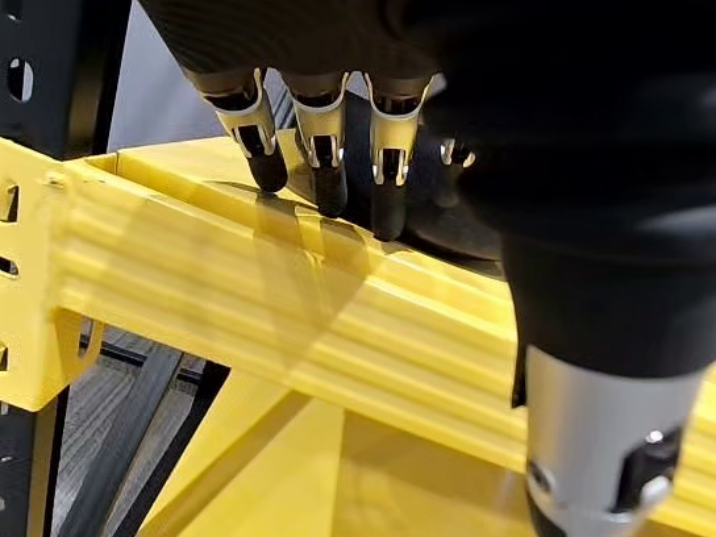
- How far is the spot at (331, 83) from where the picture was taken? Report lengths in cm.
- The depth is 12.9 centimetres.
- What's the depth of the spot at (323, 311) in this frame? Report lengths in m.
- About 0.124 metres.
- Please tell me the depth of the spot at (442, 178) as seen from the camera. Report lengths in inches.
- I'd estimate 7.2 inches.
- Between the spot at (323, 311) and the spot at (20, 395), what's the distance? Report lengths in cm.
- Roughly 11.6 centimetres in a straight line.
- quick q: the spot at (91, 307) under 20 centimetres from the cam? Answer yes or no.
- Yes
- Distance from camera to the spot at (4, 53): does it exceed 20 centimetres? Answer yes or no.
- No
